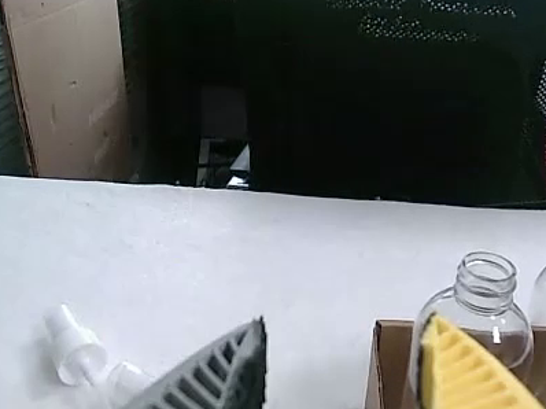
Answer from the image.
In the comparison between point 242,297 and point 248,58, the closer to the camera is point 242,297.
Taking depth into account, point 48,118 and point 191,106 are 0.81 m apart.
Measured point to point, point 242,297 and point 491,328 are 0.24 m apart.
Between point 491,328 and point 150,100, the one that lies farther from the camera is point 150,100.
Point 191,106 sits 2.22 m from the camera.
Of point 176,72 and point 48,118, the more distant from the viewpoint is point 176,72.
